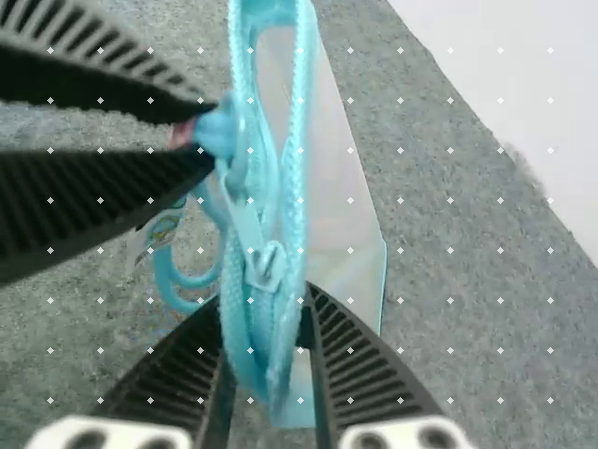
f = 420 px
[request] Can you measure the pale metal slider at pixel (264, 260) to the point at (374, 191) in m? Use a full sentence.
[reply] The real-world distance between the pale metal slider at pixel (264, 260) and the point at (374, 191) is approximately 0.237m.
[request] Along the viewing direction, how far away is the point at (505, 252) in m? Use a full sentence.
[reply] The point at (505, 252) is at a depth of 0.360m.
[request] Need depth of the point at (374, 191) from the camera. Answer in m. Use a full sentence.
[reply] The point at (374, 191) is at a depth of 0.329m.
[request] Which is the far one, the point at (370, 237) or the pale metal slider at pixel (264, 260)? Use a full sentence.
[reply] Between the point at (370, 237) and the pale metal slider at pixel (264, 260), the object deeper in the scene is the point at (370, 237).
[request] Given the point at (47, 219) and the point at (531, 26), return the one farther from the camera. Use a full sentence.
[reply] For the point at (47, 219) versus the point at (531, 26), the deeper object is the point at (531, 26).
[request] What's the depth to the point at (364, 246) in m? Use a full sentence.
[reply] The point at (364, 246) has a depth from the camera of 0.302m.
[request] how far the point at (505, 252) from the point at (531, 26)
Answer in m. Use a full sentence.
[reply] The point at (505, 252) and the point at (531, 26) sit about 0.203m from each other.
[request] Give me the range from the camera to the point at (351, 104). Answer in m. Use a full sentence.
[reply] The distance from the camera to the point at (351, 104) comes out to 0.352m.
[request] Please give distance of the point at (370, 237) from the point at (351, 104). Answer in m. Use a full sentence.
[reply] The segment joining the point at (370, 237) and the point at (351, 104) has a length of 0.119m.
